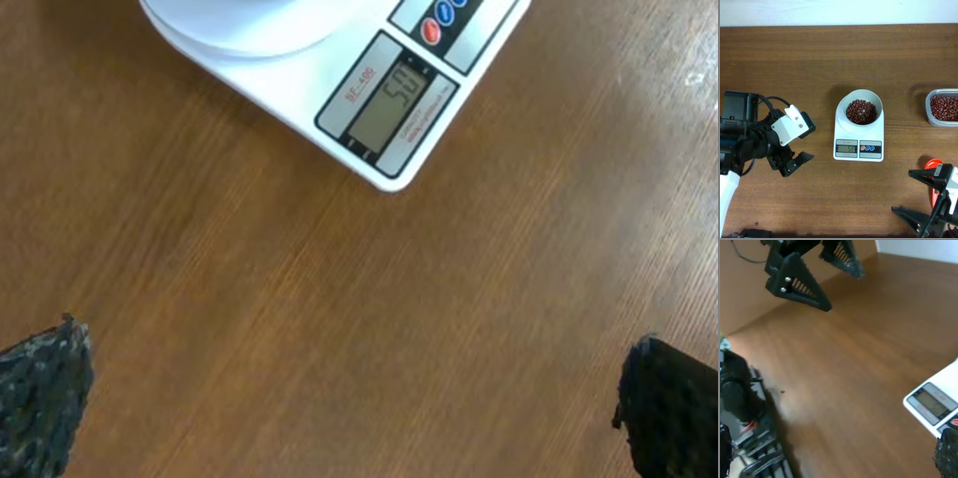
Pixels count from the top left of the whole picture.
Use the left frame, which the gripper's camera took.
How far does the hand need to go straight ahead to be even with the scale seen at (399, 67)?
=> 9.6 inches
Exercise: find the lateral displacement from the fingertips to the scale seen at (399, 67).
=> right 0.8 inches
